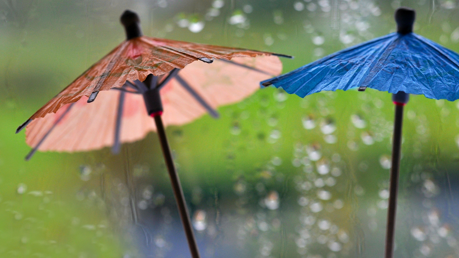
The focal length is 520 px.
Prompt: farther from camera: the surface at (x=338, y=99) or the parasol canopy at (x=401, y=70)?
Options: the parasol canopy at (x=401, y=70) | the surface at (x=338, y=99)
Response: the surface at (x=338, y=99)

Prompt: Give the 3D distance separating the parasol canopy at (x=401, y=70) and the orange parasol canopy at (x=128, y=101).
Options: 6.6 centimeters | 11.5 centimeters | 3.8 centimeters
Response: 11.5 centimeters

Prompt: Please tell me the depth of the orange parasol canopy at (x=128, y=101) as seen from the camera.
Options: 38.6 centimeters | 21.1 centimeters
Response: 21.1 centimeters

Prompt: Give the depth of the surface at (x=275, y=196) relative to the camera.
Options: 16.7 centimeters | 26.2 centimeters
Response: 26.2 centimeters

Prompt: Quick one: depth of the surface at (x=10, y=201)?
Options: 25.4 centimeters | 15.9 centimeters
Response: 25.4 centimeters

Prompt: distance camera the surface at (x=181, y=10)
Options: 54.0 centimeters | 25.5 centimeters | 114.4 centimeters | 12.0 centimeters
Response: 25.5 centimeters

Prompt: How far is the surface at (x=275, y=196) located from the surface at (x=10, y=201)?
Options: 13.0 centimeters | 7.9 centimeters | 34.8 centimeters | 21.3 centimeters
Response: 13.0 centimeters

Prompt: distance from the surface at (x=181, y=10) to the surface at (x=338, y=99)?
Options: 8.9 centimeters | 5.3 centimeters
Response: 8.9 centimeters

